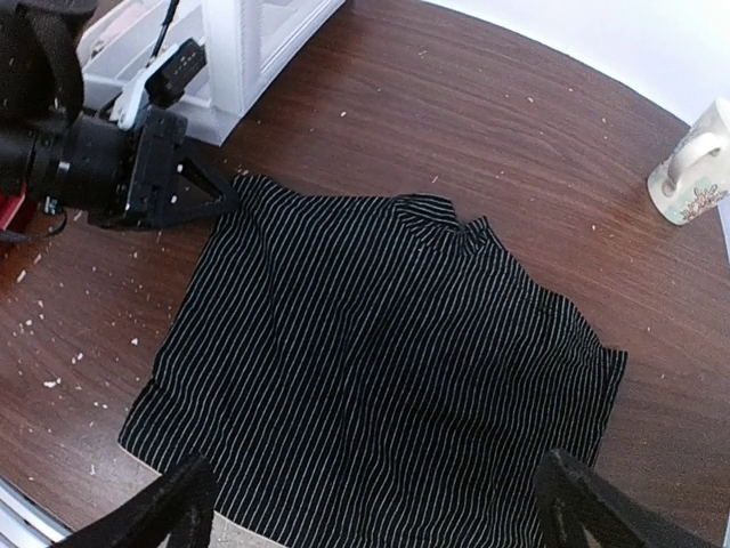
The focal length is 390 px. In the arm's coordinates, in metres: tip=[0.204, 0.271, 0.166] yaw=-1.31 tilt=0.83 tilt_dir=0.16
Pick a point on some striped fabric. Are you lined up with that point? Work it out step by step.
Striped fabric: pixel (373, 376)
Where the gripper would land if lowered vertically: (352, 452)
Offset right in the image ≈ 0.016 m
Offset up in the image ≈ 0.051 m
Image right, in the arm's axes = (cos(yaw), sin(yaw)) = (cos(-1.31), sin(-1.31)) = (0.258, -0.966)
Image up, in the arm's axes = (-sin(yaw), cos(yaw)) = (0.966, 0.258)
Move = offset right * image right + offset up * image up = 0.016 * (0.258, -0.966) + 0.051 * (0.966, 0.258) = (0.053, -0.002) m
New position = tip + move = (0.204, 0.271) + (0.053, -0.002) = (0.257, 0.269) m
Distance to move = sqrt(0.053^2 + (-0.002)^2) = 0.053 m
Lined up (within 0.02 m)? 0.053 >= 0.02, so no
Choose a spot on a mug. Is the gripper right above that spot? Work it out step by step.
Mug: pixel (690, 182)
Where the gripper would land if lowered vertically: (352, 452)
Offset right in the image ≈ 0.343 m
Offset up in the image ≈ 0.212 m
Image right, in the arm's axes = (cos(yaw), sin(yaw)) = (cos(-1.31), sin(-1.31)) = (0.258, -0.966)
Image up, in the arm's axes = (-sin(yaw), cos(yaw)) = (0.966, 0.258)
Move = offset right * image right + offset up * image up = 0.343 * (0.258, -0.966) + 0.212 * (0.966, 0.258) = (0.293, -0.277) m
New position = tip + move = (0.204, 0.271) + (0.293, -0.277) = (0.497, -0.006) m
Distance to move = sqrt(0.293^2 + (-0.277)^2) = 0.403 m
Lined up (within 0.02 m)? 0.403 >= 0.02, so no
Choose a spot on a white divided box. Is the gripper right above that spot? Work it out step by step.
White divided box: pixel (249, 37)
Where the gripper would land if lowered vertically: (352, 452)
Offset right in the image ≈ -0.073 m
Offset up in the image ≈ 0.240 m
Image right, in the arm's axes = (cos(yaw), sin(yaw)) = (cos(-1.31), sin(-1.31)) = (0.258, -0.966)
Image up, in the arm's axes = (-sin(yaw), cos(yaw)) = (0.966, 0.258)
Move = offset right * image right + offset up * image up = -0.073 * (0.258, -0.966) + 0.240 * (0.966, 0.258) = (0.213, 0.132) m
New position = tip + move = (0.204, 0.271) + (0.213, 0.132) = (0.417, 0.403) m
Distance to move = sqrt(0.213^2 + 0.132^2) = 0.251 m
Lined up (within 0.02 m)? 0.251 >= 0.02, so no
